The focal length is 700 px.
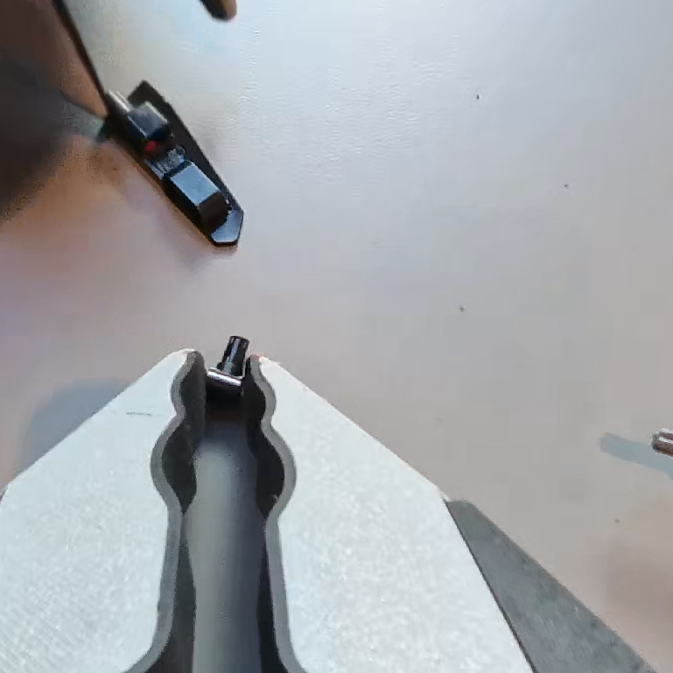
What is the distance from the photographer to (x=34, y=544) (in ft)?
0.26

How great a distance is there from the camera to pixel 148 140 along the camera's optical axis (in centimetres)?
16.6

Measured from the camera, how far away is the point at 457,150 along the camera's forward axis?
18.3 cm

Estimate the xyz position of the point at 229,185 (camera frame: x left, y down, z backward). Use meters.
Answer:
(0.027, -0.034, -0.171)

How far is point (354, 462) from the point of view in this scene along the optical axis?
10.3cm

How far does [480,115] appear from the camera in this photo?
18.7 cm

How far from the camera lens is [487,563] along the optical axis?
0.285ft

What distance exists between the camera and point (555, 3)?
202 millimetres

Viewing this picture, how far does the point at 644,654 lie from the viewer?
0.14 metres

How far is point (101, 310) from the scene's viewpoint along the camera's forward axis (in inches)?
6.11

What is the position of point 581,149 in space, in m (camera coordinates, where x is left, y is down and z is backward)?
(-0.055, -0.042, -0.187)
